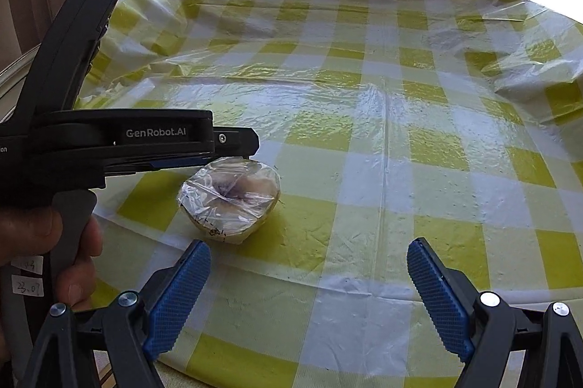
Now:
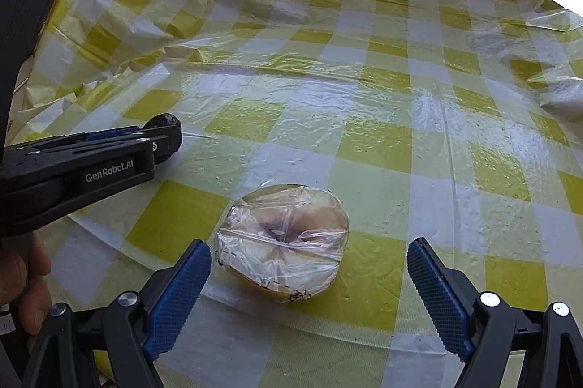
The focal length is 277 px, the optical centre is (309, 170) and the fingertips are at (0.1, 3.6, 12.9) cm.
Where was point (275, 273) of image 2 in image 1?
[209, 215]
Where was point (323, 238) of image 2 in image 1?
[253, 199]
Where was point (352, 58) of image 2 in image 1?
[311, 64]
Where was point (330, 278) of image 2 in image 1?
[247, 227]
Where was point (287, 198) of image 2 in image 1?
[240, 167]
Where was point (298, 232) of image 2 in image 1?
[238, 192]
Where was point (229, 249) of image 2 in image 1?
[187, 194]
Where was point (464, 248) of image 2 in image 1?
[392, 208]
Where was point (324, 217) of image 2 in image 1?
[261, 185]
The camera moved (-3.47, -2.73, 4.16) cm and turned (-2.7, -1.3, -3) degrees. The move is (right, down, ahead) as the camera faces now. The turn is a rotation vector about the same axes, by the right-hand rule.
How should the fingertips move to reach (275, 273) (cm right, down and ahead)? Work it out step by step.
Same point in image 1: (209, 215)
Lens distortion: small
Without the rotation = (209, 215) rotated by (2.7, 1.3, 3) degrees = (215, 196)
Parallax in y = 196 - 273 = -77 px
Pixels from centre = 196 - 170 = 26 px
Depth = (focal length × move down - pixels from centre × move ahead) / parallax = (277 × (-2.73) - 26 × 4.16) / (-77) = (-756.21 - 108.16) / (-77) = -864.37 / (-77) = 11.2 cm
Right of the camera ≈ -1.5 cm
Down from the camera ≈ 4.4 cm
From the fingertips = (right, down, depth) - fingertips = (-1.5, 4.4, 11.2) - (0.1, 3.6, 12.9) = (-1.6, 0.8, -1.7) cm
Is that point where the fingertips would close? yes
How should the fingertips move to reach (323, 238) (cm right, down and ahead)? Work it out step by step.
Same point in image 1: (253, 199)
Lens distortion: small
Without the rotation = (253, 199) rotated by (2.7, 1.3, 3) degrees = (259, 183)
Parallax in x = 259 - 323 = -64 px
Pixels from centre = 259 - 309 = -50 px
Depth = (focal length × move right - pixels from centre × move ahead) / parallax = (277 × (-3.47) - (-50) × 4.16) / (-64) = (-961.19 - (-208)) / (-64) = -753.19 / (-64) = 11.8 cm
Right of the camera = (x - centre x) × depth / focal length = (323 - 309) × 11.8 / 277 = 0.6 cm
Down from the camera = (y - centre y) × depth / focal length = (238 - 170) × 11.8 / 277 = 2.9 cm
From the fingertips = (right, down, depth) - fingertips = (0.6, 2.9, 11.8) - (0.1, 3.6, 12.9) = (0.5, -0.7, -1.1) cm
Is that point where the fingertips would close? yes
